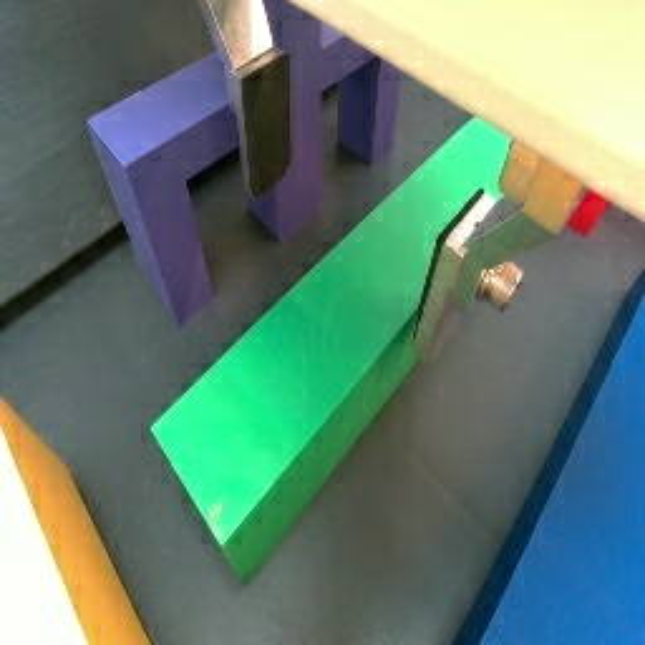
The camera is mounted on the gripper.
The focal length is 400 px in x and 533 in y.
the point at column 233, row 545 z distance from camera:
11 cm
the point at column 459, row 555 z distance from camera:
14 cm
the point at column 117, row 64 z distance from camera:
20 cm
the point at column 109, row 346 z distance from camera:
18 cm
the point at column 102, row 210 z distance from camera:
20 cm
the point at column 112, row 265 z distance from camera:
20 cm
